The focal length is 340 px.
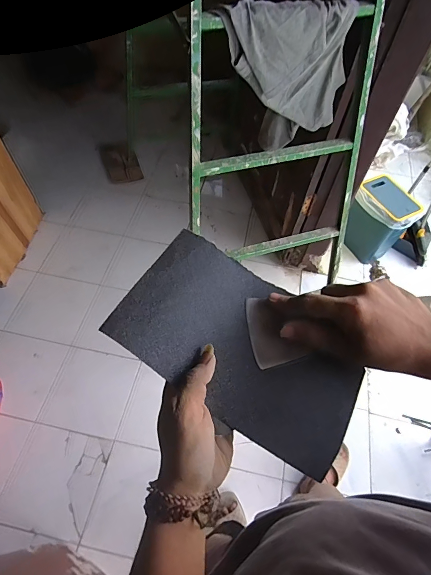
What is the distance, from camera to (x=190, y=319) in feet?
1.027

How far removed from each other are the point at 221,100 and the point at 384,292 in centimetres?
176.6

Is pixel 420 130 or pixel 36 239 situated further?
pixel 420 130

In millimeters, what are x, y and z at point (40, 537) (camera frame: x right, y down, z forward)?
(-530, 757, 1051)

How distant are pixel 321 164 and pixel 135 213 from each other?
1.005m

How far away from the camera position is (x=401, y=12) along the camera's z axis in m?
0.779

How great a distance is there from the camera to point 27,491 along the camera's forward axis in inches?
43.97

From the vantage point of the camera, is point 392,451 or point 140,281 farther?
point 392,451

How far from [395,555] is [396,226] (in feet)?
4.529

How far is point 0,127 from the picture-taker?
2173 millimetres

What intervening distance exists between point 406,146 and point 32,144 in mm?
2396

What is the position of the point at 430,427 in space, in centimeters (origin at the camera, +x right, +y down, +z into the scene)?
(82.0, 53.3, 129.5)

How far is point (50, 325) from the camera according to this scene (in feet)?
4.612

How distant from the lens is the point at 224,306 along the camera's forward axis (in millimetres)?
333

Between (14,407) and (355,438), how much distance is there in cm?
123.0

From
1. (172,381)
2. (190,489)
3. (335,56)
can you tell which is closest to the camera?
(190,489)

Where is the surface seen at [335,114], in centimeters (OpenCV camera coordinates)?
(34.5, -49.8, 97.6)

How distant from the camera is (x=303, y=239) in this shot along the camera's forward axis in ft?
3.632

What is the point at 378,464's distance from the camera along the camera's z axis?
3.992 ft

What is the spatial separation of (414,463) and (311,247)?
91.7 centimetres

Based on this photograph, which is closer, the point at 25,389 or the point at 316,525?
the point at 316,525

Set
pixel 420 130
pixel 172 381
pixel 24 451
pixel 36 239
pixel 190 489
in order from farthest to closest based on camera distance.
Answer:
1. pixel 420 130
2. pixel 36 239
3. pixel 24 451
4. pixel 172 381
5. pixel 190 489

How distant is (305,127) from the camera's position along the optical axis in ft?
3.038
